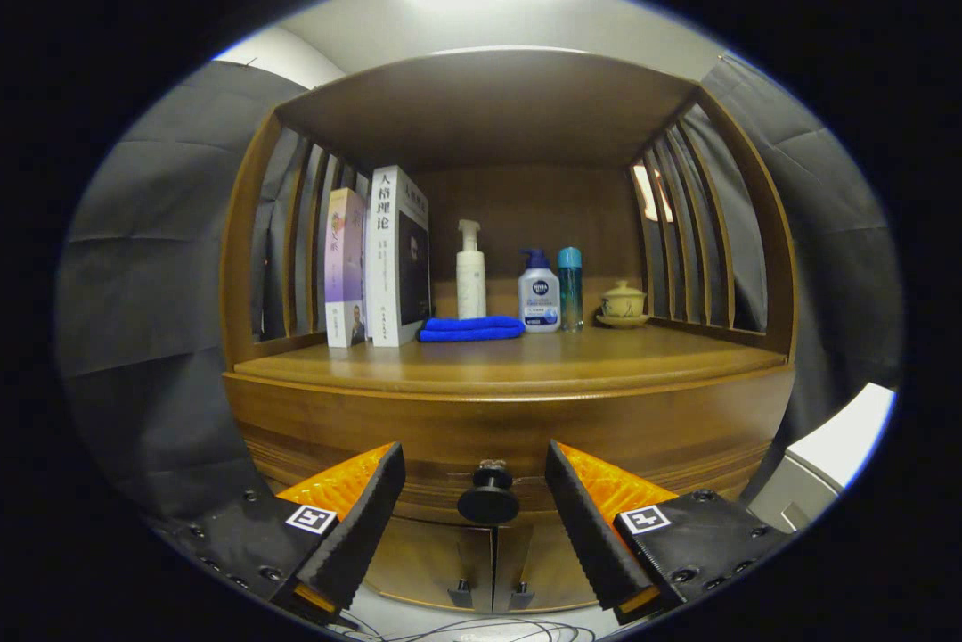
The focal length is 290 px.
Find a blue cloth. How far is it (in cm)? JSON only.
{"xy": [485, 328], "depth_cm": 36.8}
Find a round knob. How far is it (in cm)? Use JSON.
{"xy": [488, 502], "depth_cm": 13.3}
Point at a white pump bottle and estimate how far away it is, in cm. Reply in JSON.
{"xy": [468, 259], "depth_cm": 41.7}
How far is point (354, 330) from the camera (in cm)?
35.3
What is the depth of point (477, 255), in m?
0.419
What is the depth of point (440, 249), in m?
0.526
